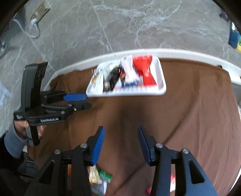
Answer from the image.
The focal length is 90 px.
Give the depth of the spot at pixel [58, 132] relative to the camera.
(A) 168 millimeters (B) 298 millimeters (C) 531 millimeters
B
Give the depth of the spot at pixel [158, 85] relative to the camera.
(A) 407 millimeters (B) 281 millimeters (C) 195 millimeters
B
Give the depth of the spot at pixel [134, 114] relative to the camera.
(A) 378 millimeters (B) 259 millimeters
B
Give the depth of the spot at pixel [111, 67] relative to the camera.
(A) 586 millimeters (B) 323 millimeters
B
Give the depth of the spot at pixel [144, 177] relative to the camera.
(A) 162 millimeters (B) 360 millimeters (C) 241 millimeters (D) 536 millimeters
A
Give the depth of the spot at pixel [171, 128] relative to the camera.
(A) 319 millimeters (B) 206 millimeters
B
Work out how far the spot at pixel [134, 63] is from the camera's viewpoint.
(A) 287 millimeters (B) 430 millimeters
A
